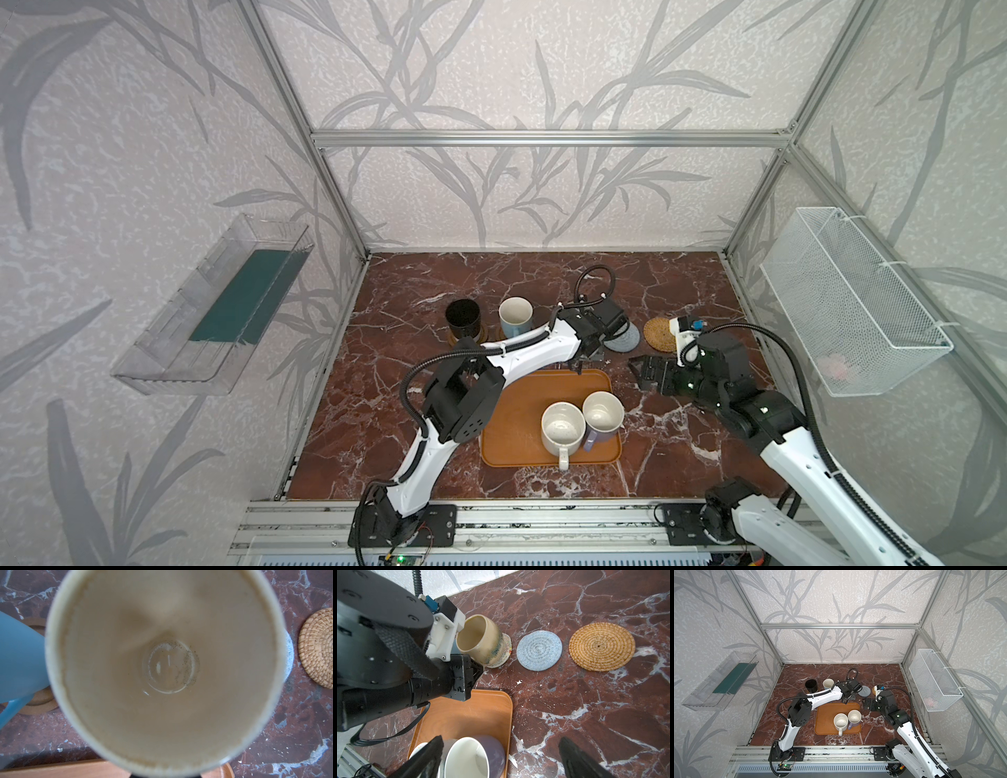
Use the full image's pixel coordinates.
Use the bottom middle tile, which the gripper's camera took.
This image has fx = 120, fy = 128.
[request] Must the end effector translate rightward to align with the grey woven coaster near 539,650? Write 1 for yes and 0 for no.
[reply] 1
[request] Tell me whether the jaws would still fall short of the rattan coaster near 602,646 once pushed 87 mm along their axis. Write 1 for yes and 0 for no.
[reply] 1
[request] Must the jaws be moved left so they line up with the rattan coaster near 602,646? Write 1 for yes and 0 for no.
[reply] 0
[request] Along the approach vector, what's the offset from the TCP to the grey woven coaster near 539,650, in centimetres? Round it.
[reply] 22 cm
